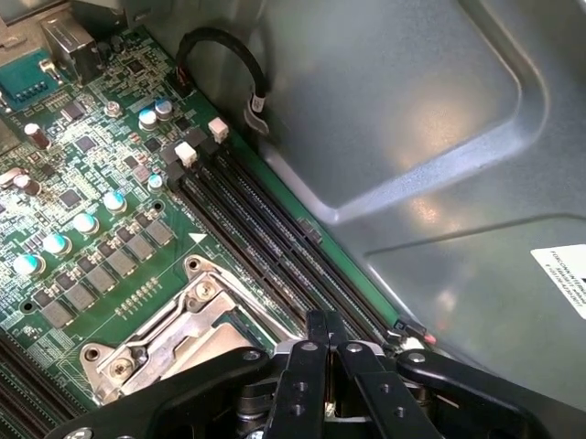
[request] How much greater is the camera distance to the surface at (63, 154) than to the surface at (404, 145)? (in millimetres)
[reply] 38 mm.
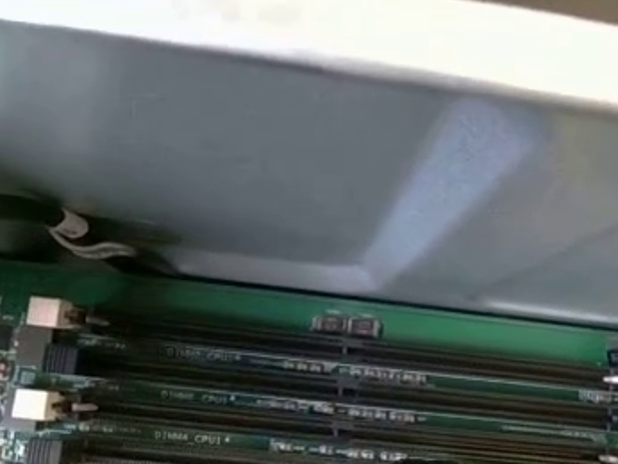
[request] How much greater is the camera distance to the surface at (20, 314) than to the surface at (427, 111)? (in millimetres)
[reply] 102 mm.
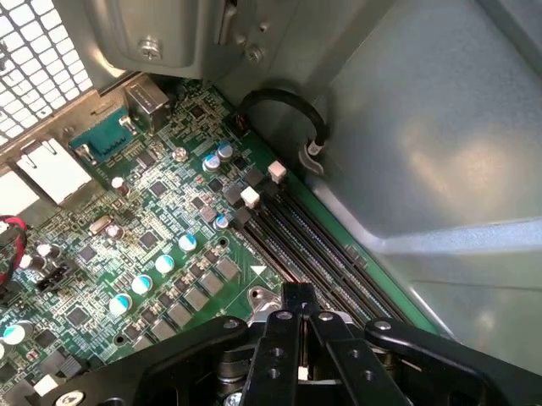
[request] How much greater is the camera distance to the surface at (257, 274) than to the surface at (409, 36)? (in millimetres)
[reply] 84 mm.
